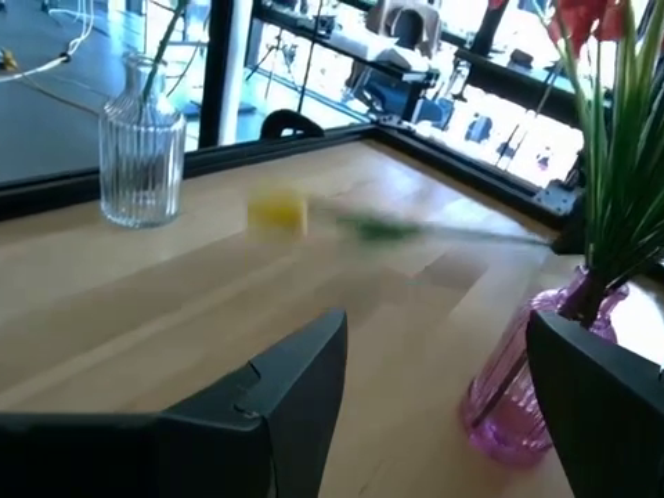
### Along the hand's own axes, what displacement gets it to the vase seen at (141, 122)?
Left 7.6 inches / up 1.4 inches / forward 9.7 inches

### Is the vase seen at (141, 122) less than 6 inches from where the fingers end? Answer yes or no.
No

